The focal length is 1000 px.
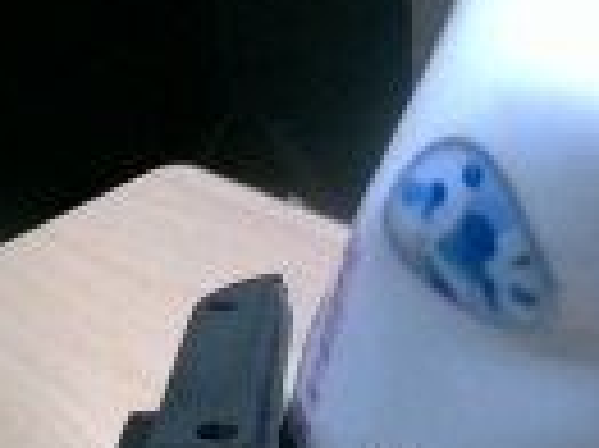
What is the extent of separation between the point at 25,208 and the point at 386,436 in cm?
132.1

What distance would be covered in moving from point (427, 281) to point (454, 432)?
1.2 centimetres

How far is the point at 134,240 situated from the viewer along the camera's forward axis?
700mm

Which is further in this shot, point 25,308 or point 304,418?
point 25,308

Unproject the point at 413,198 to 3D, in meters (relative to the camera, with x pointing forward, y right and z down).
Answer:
(0.069, 0.008, -0.002)

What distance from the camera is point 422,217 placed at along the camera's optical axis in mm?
69

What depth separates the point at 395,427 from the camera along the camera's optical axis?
0.075 m

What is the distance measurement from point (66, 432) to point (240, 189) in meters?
0.267

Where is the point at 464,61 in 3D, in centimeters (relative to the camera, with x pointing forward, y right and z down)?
(6.7, 1.1, -1.1)

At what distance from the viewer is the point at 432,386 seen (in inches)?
2.85

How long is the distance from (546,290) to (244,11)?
5.176 feet

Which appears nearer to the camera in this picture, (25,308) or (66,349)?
(66,349)

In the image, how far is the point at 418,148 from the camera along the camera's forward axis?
0.069 m

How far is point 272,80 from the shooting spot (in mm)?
1637

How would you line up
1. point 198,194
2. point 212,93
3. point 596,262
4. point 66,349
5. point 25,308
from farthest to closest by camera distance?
1. point 212,93
2. point 198,194
3. point 25,308
4. point 66,349
5. point 596,262

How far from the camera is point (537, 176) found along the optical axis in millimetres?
62

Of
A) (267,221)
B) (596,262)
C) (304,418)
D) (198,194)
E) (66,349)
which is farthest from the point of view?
(198,194)

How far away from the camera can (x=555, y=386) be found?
0.224 feet

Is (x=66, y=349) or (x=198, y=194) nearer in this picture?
(x=66, y=349)

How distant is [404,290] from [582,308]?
0.013 m

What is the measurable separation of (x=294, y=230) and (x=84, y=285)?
143 millimetres

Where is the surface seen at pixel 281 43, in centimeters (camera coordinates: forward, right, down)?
(159.3, -2.7, -28.2)

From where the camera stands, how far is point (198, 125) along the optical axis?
1520 millimetres
